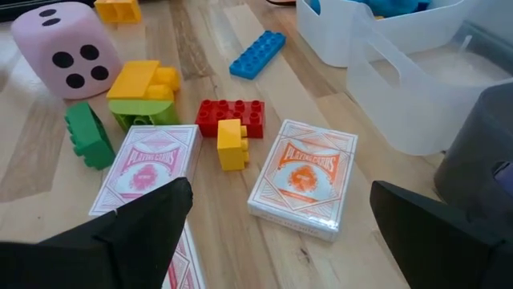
In Hebrew reading order, which of the small yellow block seen at (x=232, y=132) or the green block seen at (x=90, y=140) would be read first?
the small yellow block
If the arm is centered on the green block seen at (x=90, y=140) and needs to be centered on the red block seen at (x=216, y=111), does it move left or right in the camera view?
right
In standard image coordinates, where y grows downward, which of the small yellow block seen at (x=232, y=132) or the blue block seen at (x=248, y=64) has the larger y value?
the small yellow block
If a level laser beam moves downward across the image from its top, which of the red block seen at (x=216, y=111) or the blue block seen at (x=248, y=64) does it cross first?
the blue block
